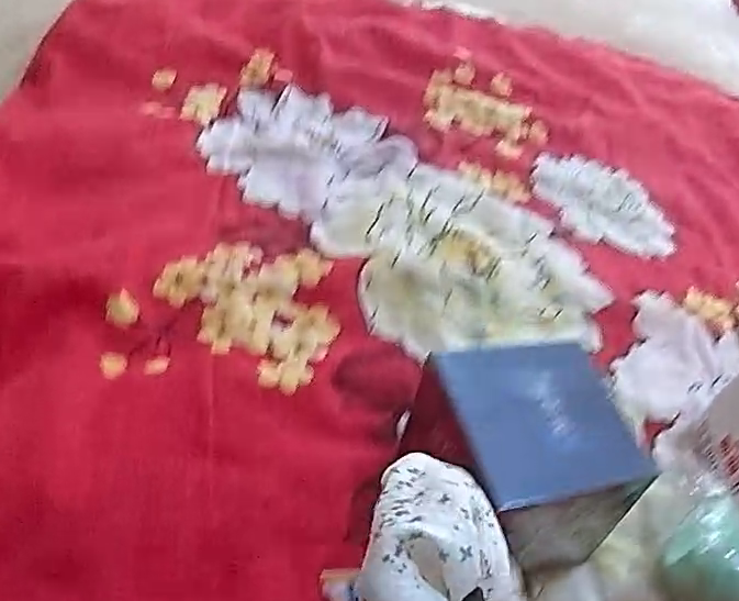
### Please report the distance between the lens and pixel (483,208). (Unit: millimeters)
432

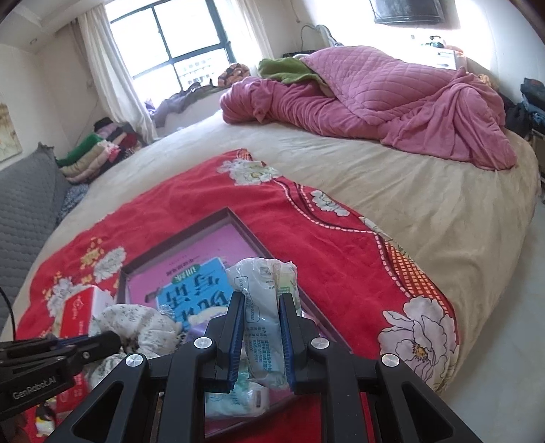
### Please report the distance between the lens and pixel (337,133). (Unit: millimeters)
611

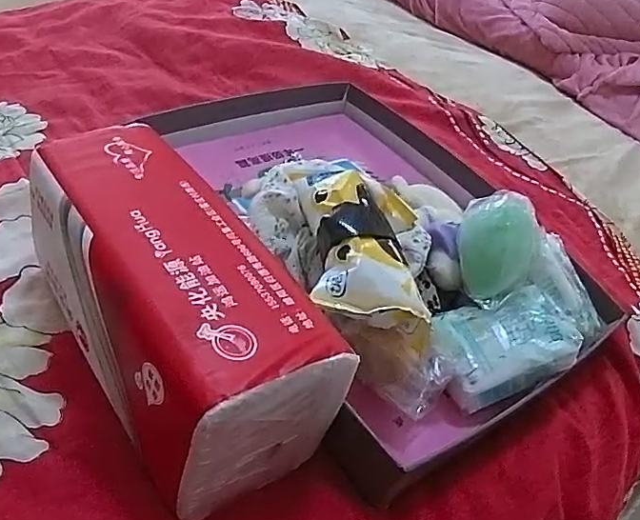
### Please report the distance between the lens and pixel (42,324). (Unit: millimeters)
287

